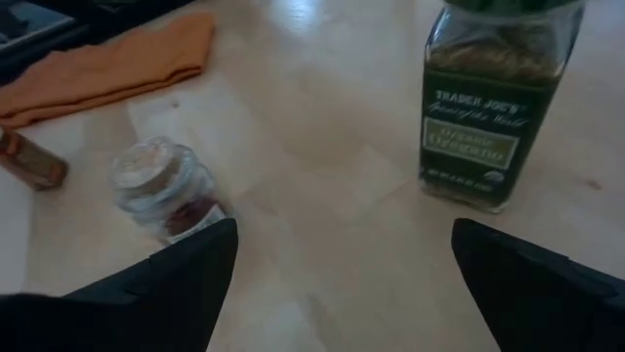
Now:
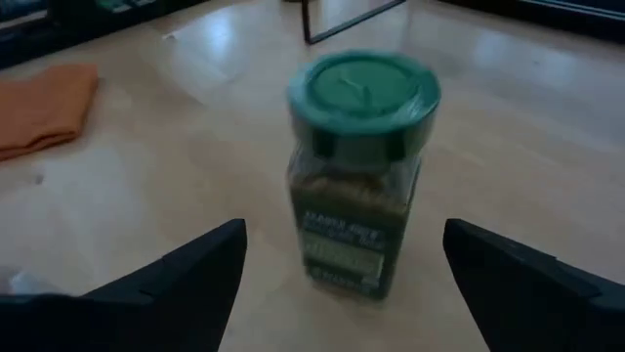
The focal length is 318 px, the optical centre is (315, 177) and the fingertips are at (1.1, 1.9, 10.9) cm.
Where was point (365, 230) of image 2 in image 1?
[504, 105]
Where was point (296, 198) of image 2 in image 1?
[429, 75]
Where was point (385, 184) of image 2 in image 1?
[537, 46]
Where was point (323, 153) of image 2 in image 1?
[475, 5]
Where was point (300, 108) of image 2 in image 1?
out of view
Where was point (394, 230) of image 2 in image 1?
[540, 98]
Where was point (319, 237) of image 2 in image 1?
[446, 124]
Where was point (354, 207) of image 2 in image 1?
[496, 75]
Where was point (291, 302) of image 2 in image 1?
[401, 206]
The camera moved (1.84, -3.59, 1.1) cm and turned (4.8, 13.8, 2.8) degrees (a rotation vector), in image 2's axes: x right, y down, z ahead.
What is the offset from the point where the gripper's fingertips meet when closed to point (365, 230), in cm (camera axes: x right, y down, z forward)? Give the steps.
Same point in image 1: (504, 105)
Lens distortion: small
Without the rotation = (504, 105) rotated by (-4.8, -13.8, -2.8) degrees = (407, 132)
Parallax in y = 132 - 230 = -98 px
Pixels from centre = 132 - 177 = -45 px
Depth = (focal length · move down - pixels from centre · move ahead) / parallax = (318 · (-3.59) - (-45) · 1.1) / (-98) = (-1141.62 - (-49.5)) / (-98) = -1092.12 / (-98) = 11.1 cm
Right of the camera = (x - centre x) · depth / focal length = (365 - 315) · 11.1 / 318 = 1.7 cm
Down from the camera = (y - centre y) · depth / focal length = (230 - 177) · 11.1 / 318 = 1.8 cm
From the fingertips = (right, down, depth) - fingertips = (1.7, 1.8, 11.1) - (1.1, 1.9, 10.9) = (0.6, -0.1, 0.2) cm
Between the fingers? yes
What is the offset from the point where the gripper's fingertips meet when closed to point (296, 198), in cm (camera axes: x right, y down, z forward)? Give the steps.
Same point in image 1: (429, 75)
Lens distortion: small
Without the rotation = (429, 75) rotated by (-4.8, -13.8, -2.8) degrees = (342, 105)
Parallax in y = 105 - 198 = -93 px
Pixels from centre = 105 - 177 = -72 px
Depth = (focal length · move down - pixels from centre · move ahead) / parallax = (318 · (-3.59) - (-72) · 1.1) / (-93) = (-1141.62 - (-79.2)) / (-93) = -1062.42 / (-93) = 11.4 cm
Right of the camera = (x - centre x) · depth / focal length = (296 - 315) · 11.4 / 318 = -0.7 cm
Down from the camera = (y - centre y) · depth / focal length = (198 - 177) · 11.4 / 318 = 0.8 cm
From the fingertips = (right, down, depth) - fingertips = (-0.7, 0.8, 11.4) - (1.1, 1.9, 10.9) = (-1.8, -1.1, 0.5) cm
Between the fingers? maybe
